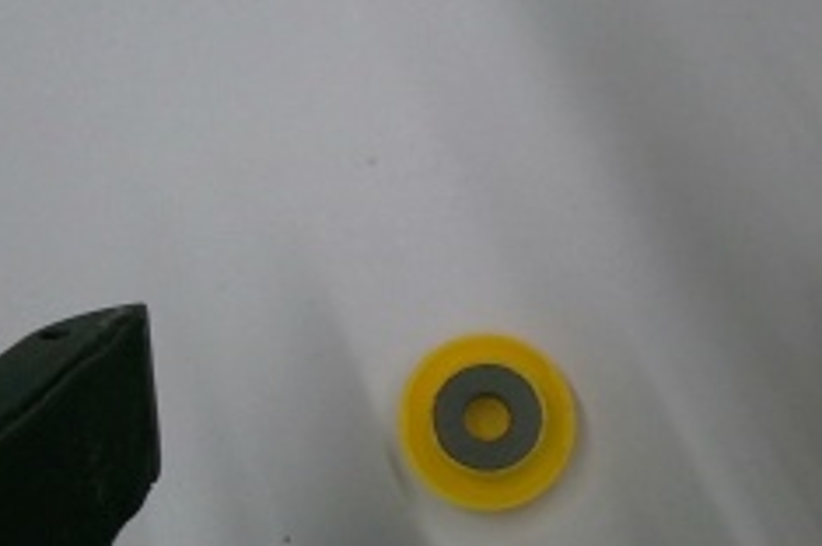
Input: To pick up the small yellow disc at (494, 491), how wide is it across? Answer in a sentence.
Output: Measured across, the small yellow disc at (494, 491) comes to 2.9 cm.
